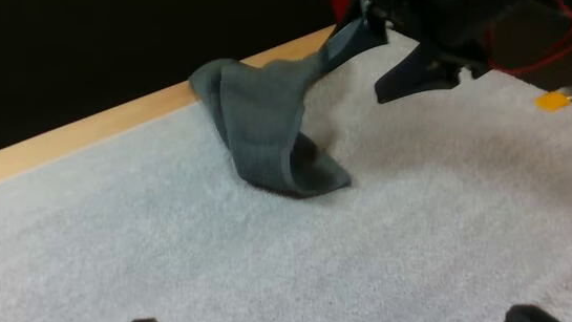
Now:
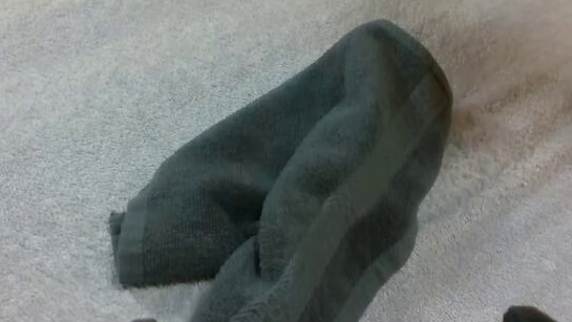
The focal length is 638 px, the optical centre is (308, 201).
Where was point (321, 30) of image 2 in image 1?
[389, 233]
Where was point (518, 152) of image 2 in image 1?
out of view
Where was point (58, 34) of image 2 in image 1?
[159, 271]
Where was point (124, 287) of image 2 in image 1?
out of view
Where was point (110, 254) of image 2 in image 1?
out of view
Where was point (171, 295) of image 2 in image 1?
out of view
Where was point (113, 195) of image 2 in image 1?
out of view
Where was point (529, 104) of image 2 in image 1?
out of view
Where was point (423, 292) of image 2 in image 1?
out of view
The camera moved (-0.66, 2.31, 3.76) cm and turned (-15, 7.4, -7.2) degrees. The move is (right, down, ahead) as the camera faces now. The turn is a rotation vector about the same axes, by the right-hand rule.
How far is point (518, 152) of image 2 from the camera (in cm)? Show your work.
Match in image 1: out of view, so can't triangulate
Estimated depth ≈ 48.3 cm
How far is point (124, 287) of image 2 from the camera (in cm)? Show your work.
Match in image 1: out of view, so can't triangulate
Estimated depth ≈ 36.9 cm
